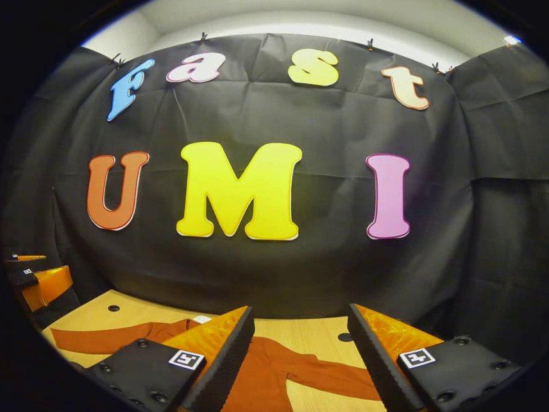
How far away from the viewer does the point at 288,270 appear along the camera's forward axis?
0.597 metres

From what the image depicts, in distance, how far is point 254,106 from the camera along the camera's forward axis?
60.8 centimetres

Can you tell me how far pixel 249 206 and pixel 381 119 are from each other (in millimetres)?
581

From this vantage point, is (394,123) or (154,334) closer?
(154,334)

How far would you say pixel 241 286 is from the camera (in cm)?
61.6

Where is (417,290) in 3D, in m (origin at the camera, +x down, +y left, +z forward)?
(0.359, -0.530, 0.573)

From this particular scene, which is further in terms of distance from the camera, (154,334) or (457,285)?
(457,285)

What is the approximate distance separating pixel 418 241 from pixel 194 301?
84.5cm

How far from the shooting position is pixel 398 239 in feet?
1.935

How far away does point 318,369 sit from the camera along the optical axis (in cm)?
35.8

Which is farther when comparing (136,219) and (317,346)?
(136,219)

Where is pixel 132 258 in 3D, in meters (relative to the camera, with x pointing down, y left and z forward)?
(0.199, 0.522, 0.591)

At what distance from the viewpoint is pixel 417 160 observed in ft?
1.917

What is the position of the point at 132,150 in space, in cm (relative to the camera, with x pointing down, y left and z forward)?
(-21.3, 48.0, 54.2)

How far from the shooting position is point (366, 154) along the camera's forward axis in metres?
0.599

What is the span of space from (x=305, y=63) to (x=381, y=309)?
3.709 feet

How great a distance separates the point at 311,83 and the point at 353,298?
2.949 ft

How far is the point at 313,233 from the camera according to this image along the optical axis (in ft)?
1.948

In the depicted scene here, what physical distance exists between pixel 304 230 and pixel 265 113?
439 mm

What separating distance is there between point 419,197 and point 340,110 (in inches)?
17.35

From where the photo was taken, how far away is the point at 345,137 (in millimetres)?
610
